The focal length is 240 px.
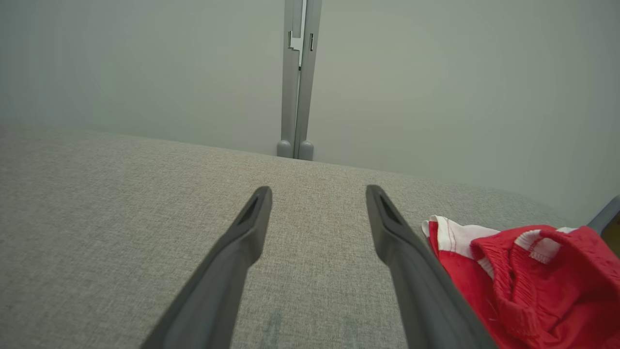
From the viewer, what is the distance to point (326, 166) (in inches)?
12.41

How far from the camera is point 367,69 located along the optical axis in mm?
497

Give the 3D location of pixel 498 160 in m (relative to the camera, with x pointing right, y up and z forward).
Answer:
(0.469, 0.033, 0.582)

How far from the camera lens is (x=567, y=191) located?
61.7 cm

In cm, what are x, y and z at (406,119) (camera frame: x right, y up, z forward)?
(22.2, 12.3, 54.8)

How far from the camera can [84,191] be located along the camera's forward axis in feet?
0.695

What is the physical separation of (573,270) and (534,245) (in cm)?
2.8

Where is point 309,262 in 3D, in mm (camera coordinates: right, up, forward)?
(0, -68, 180)

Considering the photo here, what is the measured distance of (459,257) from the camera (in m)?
0.196

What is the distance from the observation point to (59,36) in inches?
19.74

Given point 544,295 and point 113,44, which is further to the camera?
point 113,44

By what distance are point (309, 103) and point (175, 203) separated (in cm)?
40.7

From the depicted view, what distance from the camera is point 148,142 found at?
31.8 centimetres

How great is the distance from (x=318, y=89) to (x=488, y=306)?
47.8 centimetres

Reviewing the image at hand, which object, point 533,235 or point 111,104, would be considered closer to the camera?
point 533,235

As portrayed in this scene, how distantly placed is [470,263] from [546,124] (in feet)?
1.783

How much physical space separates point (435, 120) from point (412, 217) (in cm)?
38.2

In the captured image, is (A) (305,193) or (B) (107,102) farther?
(B) (107,102)

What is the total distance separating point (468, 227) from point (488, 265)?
0.120 feet

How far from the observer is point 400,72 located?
1.612ft

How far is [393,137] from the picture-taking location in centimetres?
57.6

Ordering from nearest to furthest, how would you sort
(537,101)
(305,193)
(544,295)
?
(544,295) < (305,193) < (537,101)

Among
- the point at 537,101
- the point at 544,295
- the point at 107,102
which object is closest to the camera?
the point at 544,295
